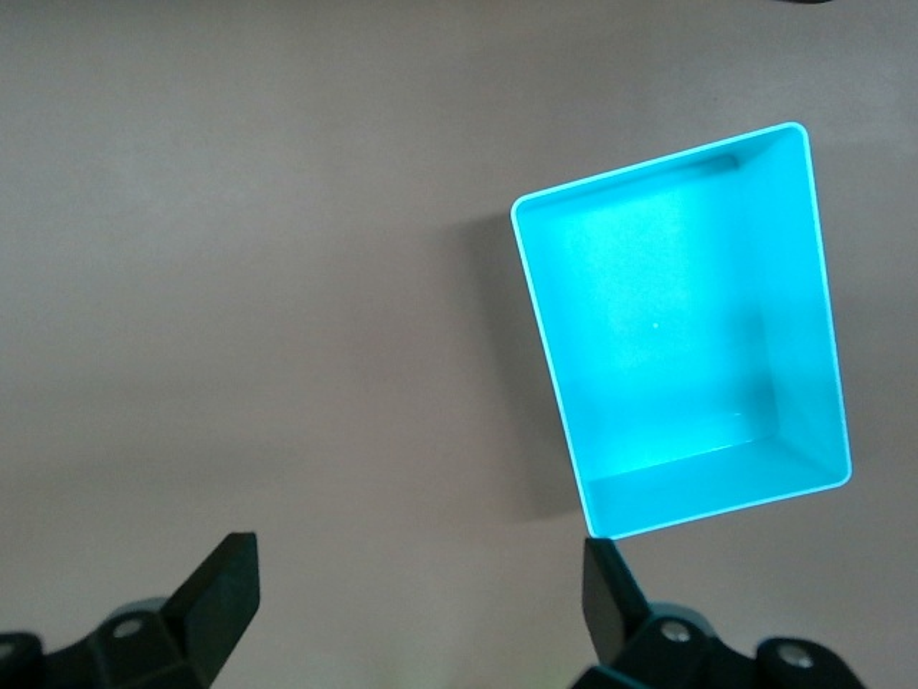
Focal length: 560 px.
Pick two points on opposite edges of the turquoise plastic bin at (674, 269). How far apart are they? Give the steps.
True size ≈ 25.2 cm
Edge pixels: (550, 369), (827, 300)
Apparent size = √((827 − 550)² + (369 − 300)²) = 285 px
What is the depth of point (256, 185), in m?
0.547
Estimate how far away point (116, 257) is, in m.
0.564
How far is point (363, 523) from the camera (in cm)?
62.3
